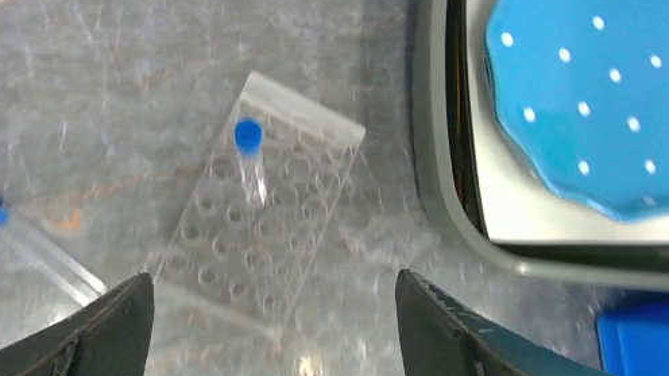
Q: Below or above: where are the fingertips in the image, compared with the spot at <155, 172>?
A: Below.
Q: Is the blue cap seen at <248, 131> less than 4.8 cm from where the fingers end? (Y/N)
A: N.
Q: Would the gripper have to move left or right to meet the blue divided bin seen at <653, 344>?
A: Right.
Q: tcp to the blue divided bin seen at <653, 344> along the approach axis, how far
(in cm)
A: 7.0 cm.
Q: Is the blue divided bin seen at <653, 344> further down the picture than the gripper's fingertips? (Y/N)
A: Y.
